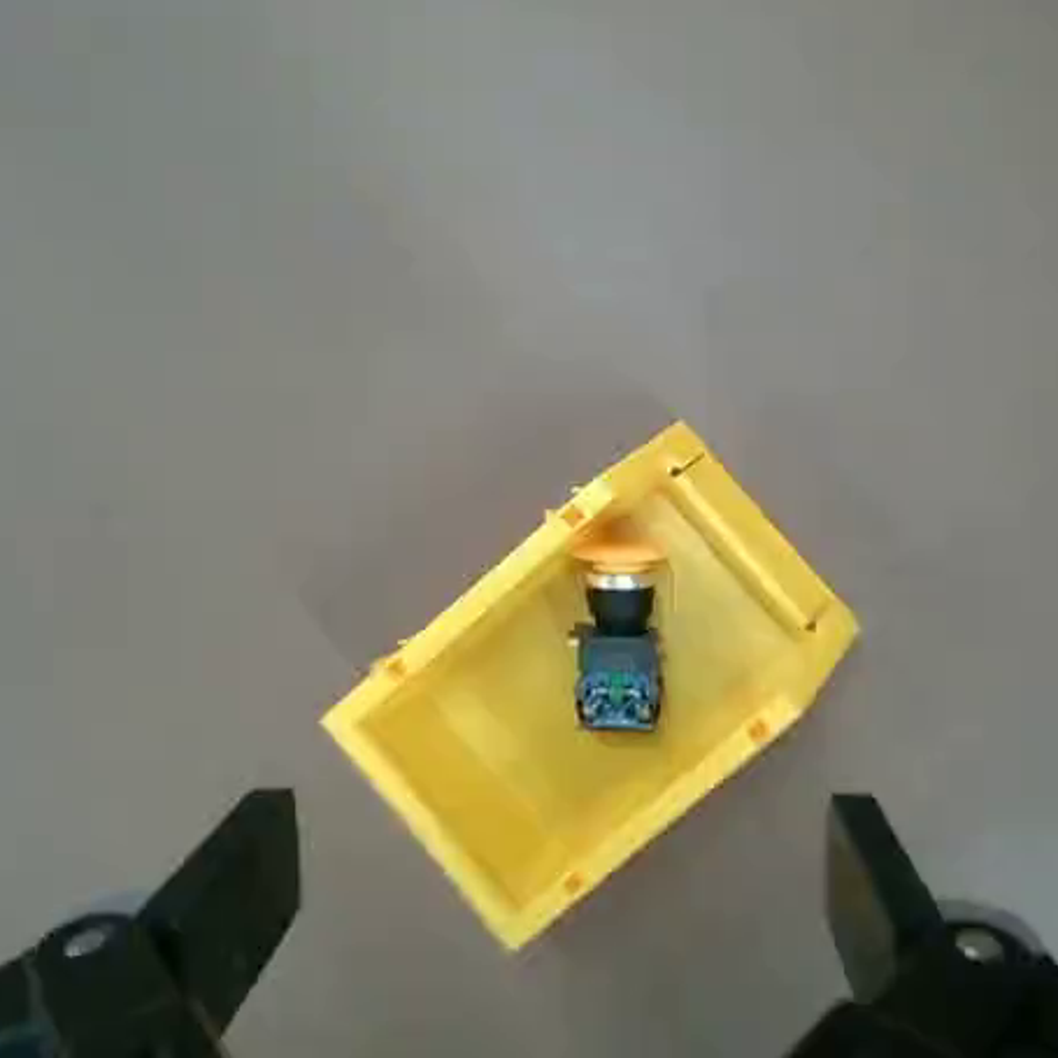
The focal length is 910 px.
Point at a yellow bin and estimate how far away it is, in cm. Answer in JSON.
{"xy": [526, 803], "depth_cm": 40.7}
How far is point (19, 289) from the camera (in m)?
0.436
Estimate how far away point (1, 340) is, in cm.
43.7
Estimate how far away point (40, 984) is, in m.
0.090
